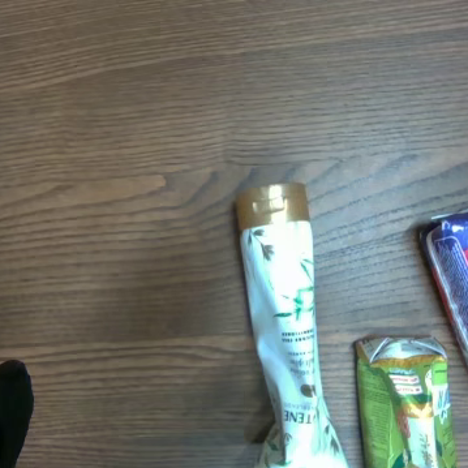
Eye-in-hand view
Measured along its longest side, the gold cap is about 5cm.
The gold cap @ column 271, row 204 lies at a distance from the tube @ column 303, row 445 of about 15cm.
From the lens, the tube @ column 303, row 445 is about 25cm away.
